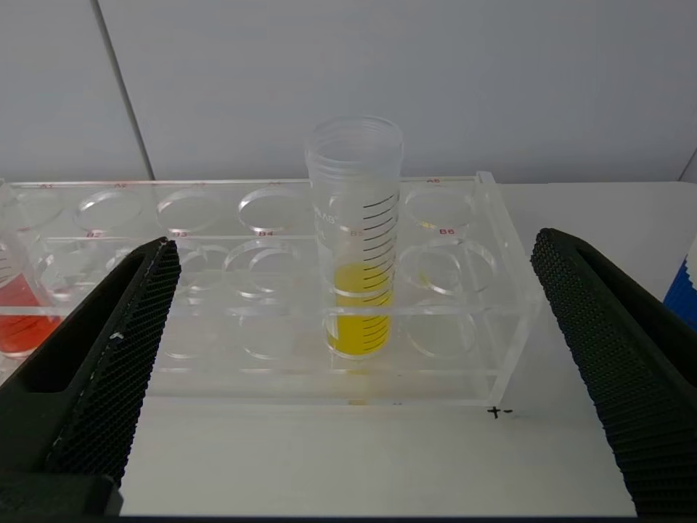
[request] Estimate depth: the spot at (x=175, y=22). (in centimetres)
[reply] ~27.5 centimetres
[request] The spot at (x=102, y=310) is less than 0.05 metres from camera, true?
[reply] no
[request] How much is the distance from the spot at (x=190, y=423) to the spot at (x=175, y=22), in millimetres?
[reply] ~227 millimetres
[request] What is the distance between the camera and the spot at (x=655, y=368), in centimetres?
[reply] ~8.1 centimetres
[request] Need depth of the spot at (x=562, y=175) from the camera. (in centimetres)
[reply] ~36.1 centimetres
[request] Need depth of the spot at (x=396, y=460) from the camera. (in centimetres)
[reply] ~19.6 centimetres
